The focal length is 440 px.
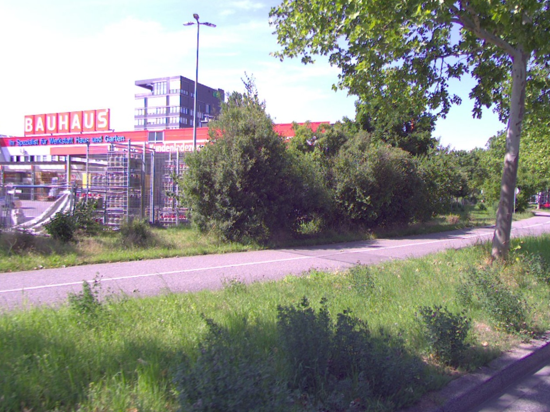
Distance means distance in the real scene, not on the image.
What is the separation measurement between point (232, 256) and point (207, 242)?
1.36 meters

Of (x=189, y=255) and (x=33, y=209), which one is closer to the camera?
(x=189, y=255)

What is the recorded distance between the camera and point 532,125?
66.2 feet

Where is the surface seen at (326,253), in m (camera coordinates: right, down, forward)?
(1.36, 1.19, 11.57)

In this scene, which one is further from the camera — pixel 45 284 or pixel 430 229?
pixel 430 229

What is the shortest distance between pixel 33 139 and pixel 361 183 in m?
61.7

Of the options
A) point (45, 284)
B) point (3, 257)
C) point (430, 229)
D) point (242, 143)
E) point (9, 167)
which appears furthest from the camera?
point (9, 167)

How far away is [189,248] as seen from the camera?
11.2 m

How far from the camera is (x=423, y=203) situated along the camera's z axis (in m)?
22.0

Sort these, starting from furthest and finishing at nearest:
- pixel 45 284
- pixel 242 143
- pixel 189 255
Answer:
pixel 242 143 → pixel 189 255 → pixel 45 284

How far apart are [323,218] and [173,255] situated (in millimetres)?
8060

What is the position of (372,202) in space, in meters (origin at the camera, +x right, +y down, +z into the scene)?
(3.65, -0.12, 16.43)

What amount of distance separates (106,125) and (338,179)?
49125 millimetres

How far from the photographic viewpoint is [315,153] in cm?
1802

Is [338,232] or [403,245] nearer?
[403,245]

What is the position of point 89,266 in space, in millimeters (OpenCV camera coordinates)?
(-3778, 1180, 8949)

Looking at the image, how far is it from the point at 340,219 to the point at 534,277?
937 centimetres

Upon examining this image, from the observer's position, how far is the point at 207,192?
12.7 m

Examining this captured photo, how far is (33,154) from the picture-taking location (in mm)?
64078

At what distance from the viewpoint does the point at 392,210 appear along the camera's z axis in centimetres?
1852

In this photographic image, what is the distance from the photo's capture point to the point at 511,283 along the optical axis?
24.4 feet

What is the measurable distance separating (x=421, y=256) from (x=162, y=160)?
47.7 feet

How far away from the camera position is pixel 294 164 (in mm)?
16050
